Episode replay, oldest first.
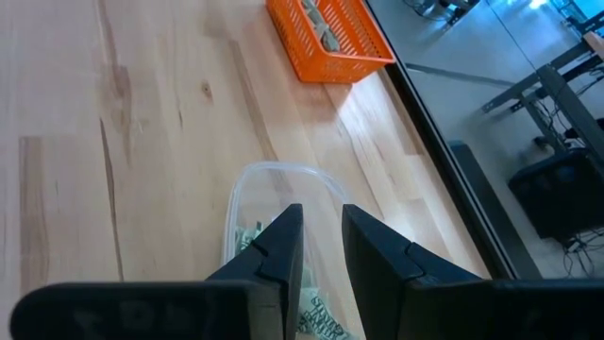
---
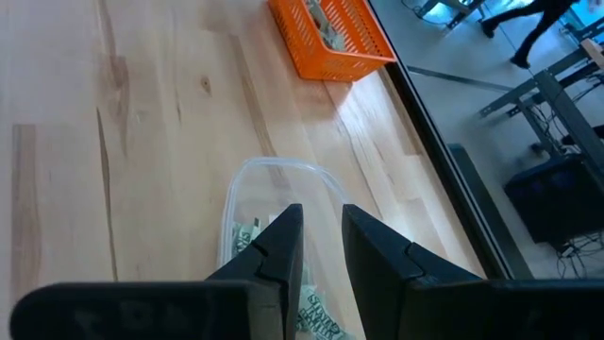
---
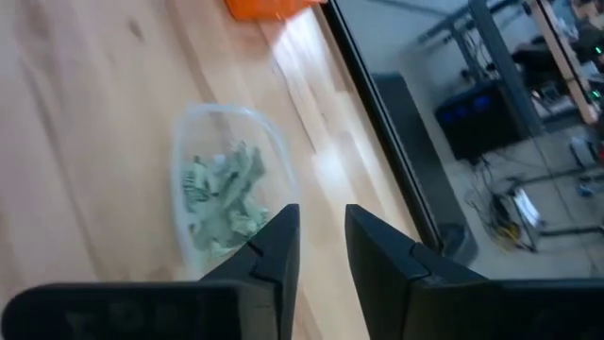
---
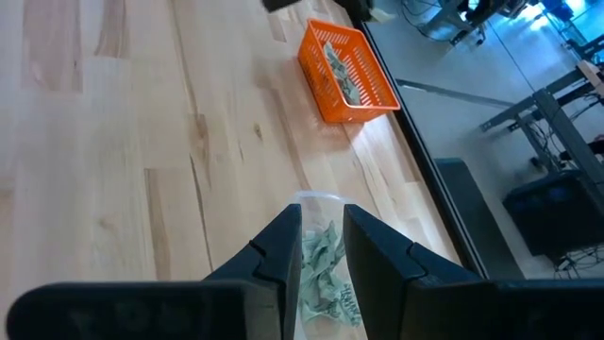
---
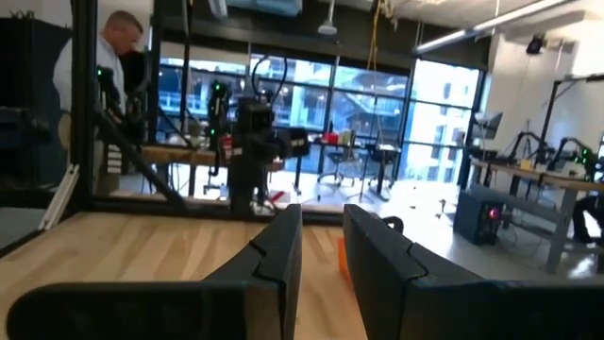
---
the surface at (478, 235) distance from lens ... 3208 millimeters.
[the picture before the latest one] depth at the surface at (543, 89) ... 2409 millimeters.
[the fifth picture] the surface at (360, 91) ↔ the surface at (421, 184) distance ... 1756 millimeters.
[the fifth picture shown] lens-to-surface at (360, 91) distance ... 4607 millimeters.
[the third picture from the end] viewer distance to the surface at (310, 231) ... 315 millimeters.
